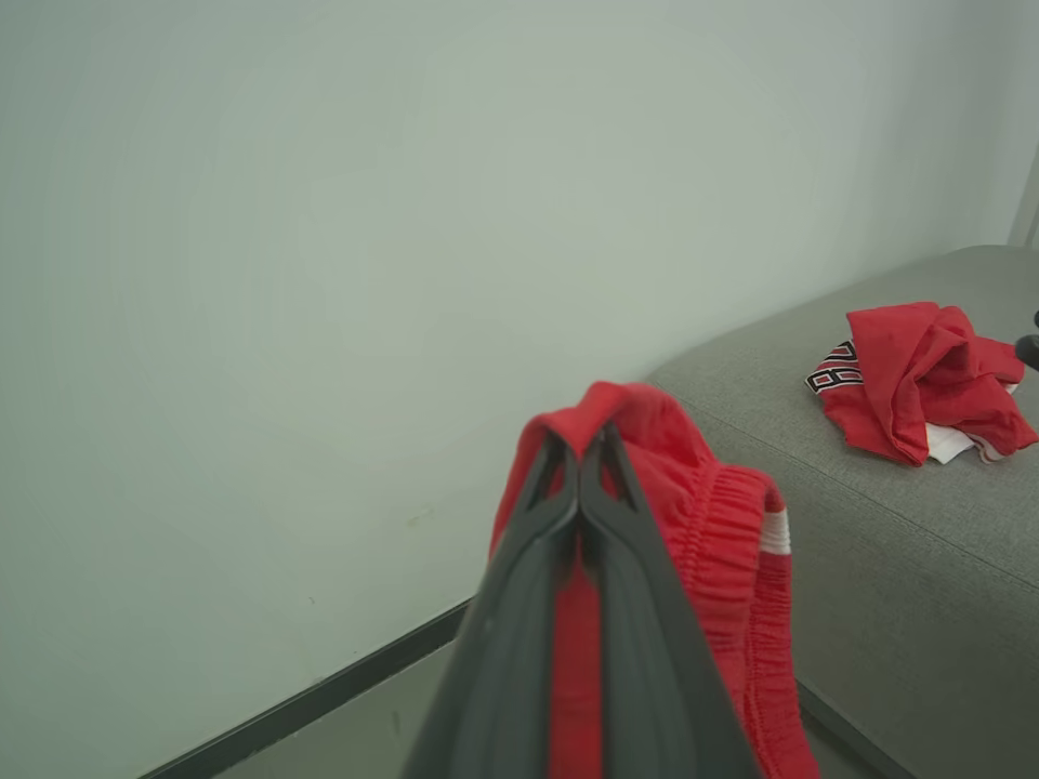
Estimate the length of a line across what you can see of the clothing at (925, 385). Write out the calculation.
Actual size ≈ 18.7 cm
Edge pixels: (823, 399), (1022, 372)
Size in the image = sqrt((1022 - 823)^2 + (399 - 372)^2) = 201 px
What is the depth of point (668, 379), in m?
0.613
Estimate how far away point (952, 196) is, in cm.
105.9
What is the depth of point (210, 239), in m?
0.374
